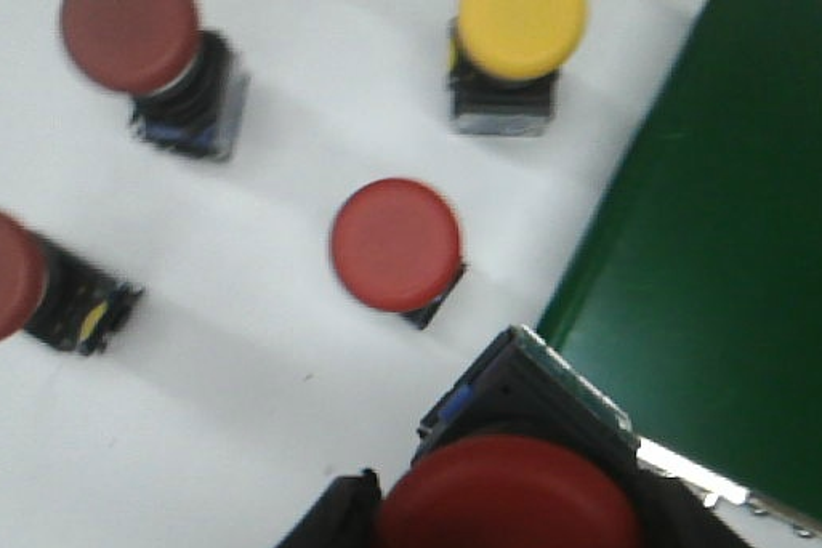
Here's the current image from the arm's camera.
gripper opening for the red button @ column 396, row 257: 3.7 cm
